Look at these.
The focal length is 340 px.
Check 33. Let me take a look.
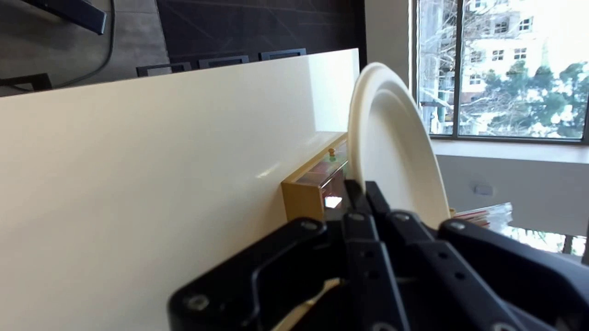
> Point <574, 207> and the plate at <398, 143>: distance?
around 9 feet
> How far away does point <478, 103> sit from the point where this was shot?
around 10 feet
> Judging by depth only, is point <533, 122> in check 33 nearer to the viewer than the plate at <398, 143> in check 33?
no
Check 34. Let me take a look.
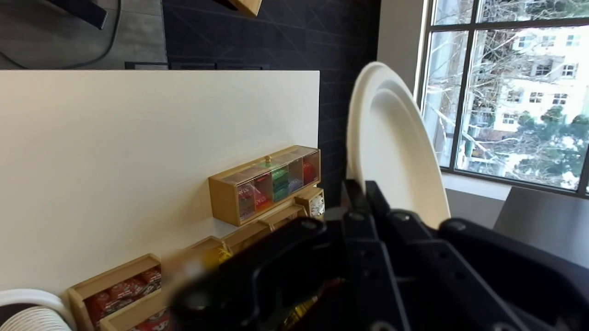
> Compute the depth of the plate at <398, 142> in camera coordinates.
around 1 foot
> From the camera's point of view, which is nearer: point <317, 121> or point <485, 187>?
point <317, 121>
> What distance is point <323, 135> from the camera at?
around 9 feet
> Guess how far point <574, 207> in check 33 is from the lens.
around 8 feet
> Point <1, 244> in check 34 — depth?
around 2 feet
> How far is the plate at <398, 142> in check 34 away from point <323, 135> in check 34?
around 9 feet
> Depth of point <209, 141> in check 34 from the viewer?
around 3 feet
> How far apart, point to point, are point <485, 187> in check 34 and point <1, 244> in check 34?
around 10 feet
